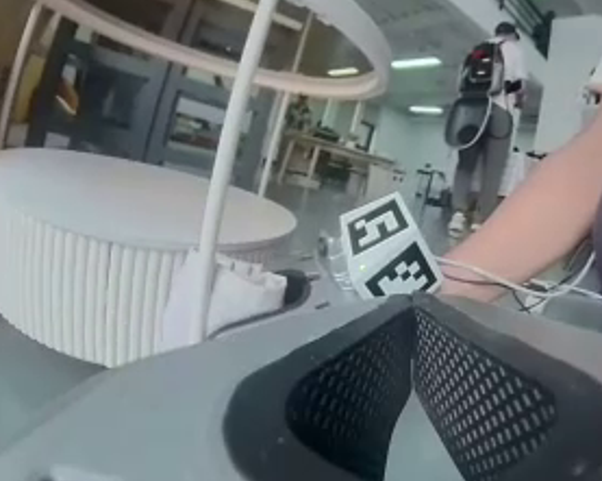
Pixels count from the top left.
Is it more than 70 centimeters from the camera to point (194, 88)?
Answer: yes
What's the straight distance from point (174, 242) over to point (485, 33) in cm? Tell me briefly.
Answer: Straight line: 480 centimeters.
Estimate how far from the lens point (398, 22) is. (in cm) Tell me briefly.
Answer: Somewhere near 421 centimeters.
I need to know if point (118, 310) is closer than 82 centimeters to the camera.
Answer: yes
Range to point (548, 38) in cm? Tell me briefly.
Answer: Estimated at 416 centimeters.
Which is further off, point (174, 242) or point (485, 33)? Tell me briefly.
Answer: Point (485, 33) is further away.
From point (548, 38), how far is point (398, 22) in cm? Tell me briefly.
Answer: Close to 324 centimeters.
